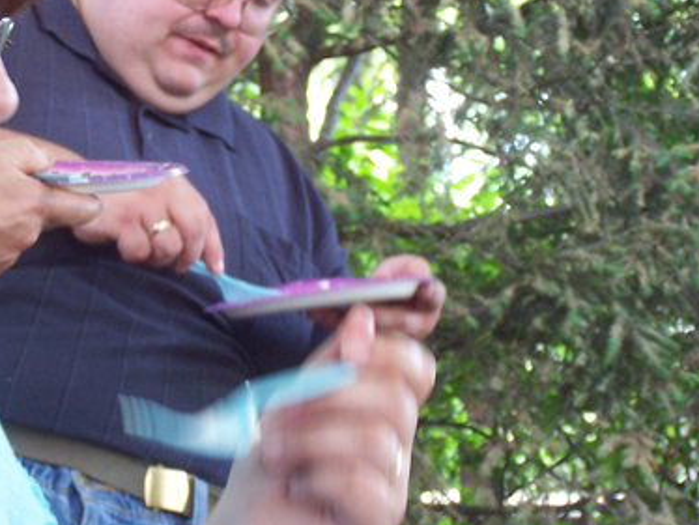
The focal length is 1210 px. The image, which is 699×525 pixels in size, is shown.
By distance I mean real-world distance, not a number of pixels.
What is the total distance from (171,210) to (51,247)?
0.35 meters

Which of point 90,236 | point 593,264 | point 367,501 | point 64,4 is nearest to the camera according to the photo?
point 367,501

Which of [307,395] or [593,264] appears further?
[593,264]

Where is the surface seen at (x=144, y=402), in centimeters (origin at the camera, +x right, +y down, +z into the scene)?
(-36, 25, 212)

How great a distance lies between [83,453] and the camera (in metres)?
2.08

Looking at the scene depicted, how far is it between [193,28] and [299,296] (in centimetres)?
146

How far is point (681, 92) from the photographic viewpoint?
4.17 metres

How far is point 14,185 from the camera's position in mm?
1839

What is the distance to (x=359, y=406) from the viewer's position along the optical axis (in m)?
1.05

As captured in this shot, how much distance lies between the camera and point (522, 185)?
3986 mm

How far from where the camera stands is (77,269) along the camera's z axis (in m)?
2.14

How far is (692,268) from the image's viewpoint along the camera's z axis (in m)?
3.79

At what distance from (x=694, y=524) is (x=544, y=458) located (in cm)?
49

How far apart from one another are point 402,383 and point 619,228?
9.79ft

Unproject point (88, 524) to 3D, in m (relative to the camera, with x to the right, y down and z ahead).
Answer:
(-0.44, 0.44, 2.03)

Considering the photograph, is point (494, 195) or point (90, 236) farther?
point (494, 195)

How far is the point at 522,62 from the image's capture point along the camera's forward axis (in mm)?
3948

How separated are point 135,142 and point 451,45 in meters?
1.79

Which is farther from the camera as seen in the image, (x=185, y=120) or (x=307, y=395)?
(x=185, y=120)

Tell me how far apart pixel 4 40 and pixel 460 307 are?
2.74 meters

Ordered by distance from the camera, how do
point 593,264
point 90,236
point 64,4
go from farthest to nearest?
point 593,264
point 64,4
point 90,236

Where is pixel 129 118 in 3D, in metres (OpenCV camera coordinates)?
(-0.44, -0.29, 2.43)

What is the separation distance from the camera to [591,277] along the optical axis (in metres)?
3.78
